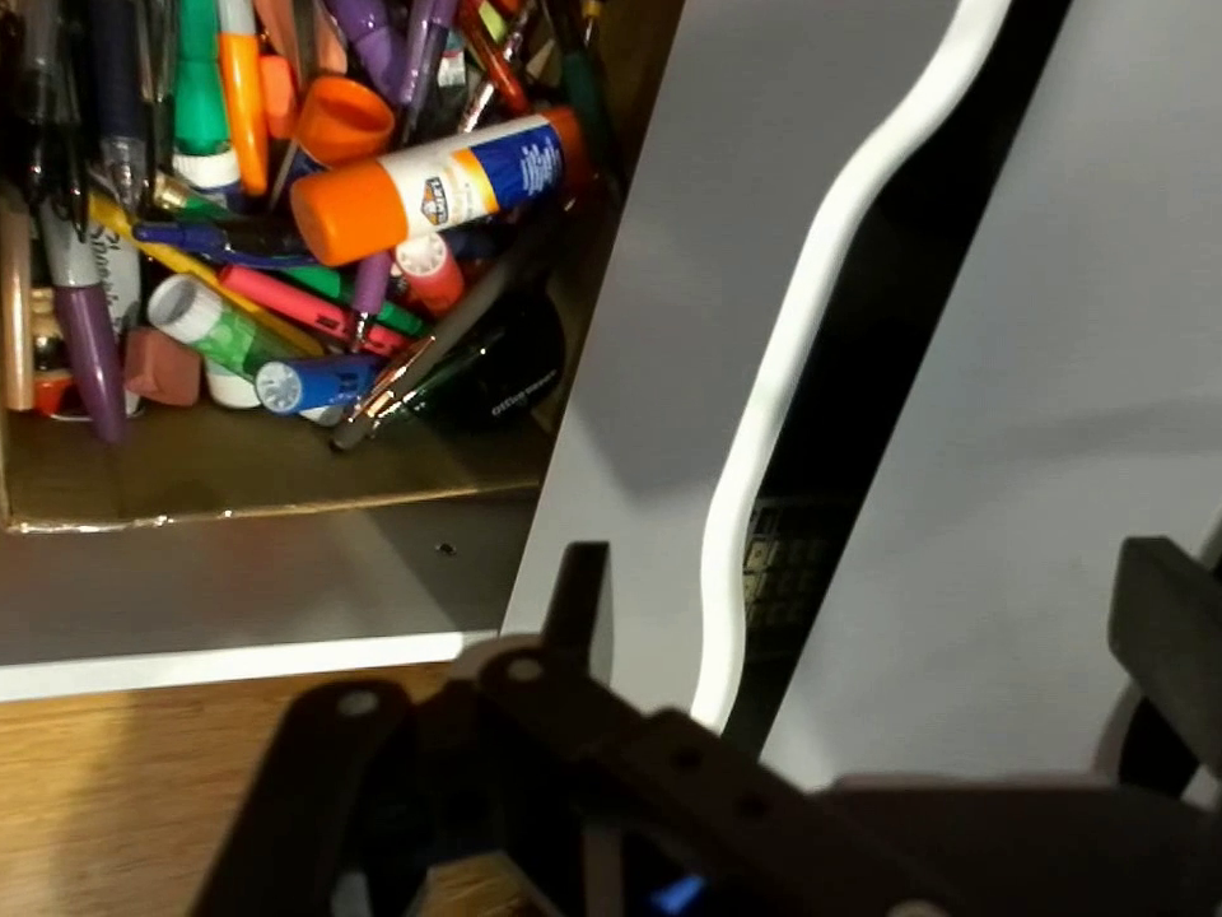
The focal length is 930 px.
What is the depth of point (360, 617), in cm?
34.5
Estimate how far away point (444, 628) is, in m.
0.357
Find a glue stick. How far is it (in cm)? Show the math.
Position in the image: (434, 186)
Endpoints: (298, 227), (584, 148)
Size in pixels = sqrt((584 - 298)^2 + (227 - 148)^2) = 297 px
Real size: about 9.9 cm
Depth = focal length * real size / size in pixels = 930 * 9.9 / 297 = 31.0 cm
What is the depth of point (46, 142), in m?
0.247
